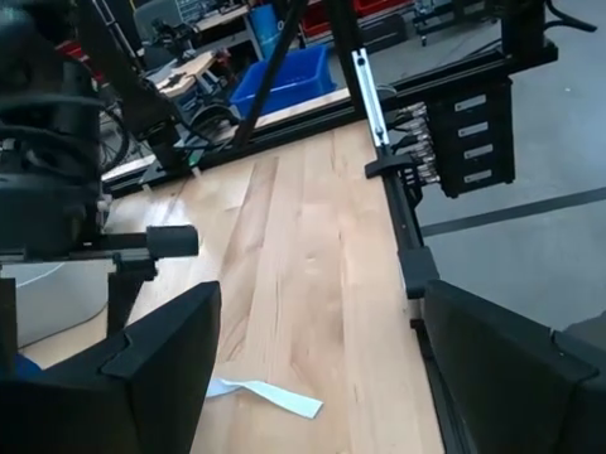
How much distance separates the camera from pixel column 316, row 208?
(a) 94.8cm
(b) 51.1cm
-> (b) 51.1cm
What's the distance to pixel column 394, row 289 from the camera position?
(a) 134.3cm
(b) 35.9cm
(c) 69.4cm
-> (b) 35.9cm
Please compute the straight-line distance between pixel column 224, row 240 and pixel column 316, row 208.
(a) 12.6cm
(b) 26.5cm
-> (a) 12.6cm
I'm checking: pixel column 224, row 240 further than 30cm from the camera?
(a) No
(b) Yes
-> (b) Yes
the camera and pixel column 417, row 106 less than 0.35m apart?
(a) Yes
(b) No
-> (b) No
